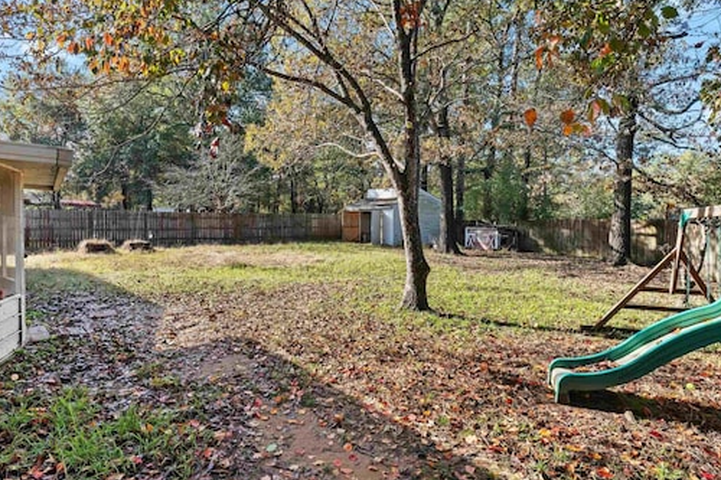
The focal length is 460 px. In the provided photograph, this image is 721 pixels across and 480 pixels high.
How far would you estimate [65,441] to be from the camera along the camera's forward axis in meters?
3.13

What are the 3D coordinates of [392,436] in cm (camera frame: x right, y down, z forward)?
(23, 143, 342)

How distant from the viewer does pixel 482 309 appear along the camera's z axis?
7533 millimetres

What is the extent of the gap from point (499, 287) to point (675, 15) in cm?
772

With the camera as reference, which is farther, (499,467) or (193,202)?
(193,202)

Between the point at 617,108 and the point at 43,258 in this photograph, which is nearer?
the point at 617,108

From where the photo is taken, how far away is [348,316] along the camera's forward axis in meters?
6.95

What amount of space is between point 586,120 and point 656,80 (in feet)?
36.0

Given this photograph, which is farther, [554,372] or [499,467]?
[554,372]

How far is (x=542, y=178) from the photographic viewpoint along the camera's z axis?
16563 mm

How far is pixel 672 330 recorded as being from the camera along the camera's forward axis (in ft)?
14.6

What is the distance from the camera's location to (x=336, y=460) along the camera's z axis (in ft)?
10.1

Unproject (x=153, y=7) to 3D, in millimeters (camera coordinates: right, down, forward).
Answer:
(-1826, -2047, 3858)

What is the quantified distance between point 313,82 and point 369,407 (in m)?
4.38

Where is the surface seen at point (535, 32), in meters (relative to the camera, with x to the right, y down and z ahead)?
(1.33, -1.58, 3.49)

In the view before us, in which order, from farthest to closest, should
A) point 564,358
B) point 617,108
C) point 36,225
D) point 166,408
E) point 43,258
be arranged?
1. point 36,225
2. point 43,258
3. point 564,358
4. point 166,408
5. point 617,108

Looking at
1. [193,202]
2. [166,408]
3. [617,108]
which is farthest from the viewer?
[193,202]

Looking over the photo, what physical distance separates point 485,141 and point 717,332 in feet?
39.2

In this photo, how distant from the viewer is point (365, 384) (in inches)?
173

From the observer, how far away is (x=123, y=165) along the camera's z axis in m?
23.1

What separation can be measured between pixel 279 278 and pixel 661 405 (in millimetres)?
7976

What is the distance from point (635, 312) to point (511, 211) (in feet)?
45.3

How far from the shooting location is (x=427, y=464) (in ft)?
9.97
